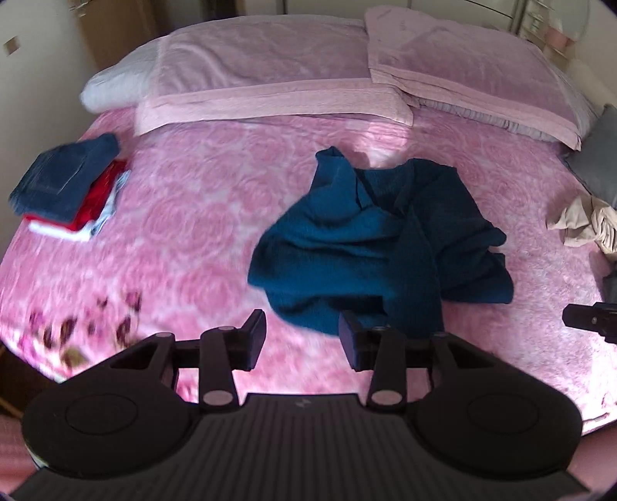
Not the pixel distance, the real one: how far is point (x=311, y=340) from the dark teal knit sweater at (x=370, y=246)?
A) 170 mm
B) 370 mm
A
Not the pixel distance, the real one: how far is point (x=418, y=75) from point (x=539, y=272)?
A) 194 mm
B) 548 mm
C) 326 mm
B
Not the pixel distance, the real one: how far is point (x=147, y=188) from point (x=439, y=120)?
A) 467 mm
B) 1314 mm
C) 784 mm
C
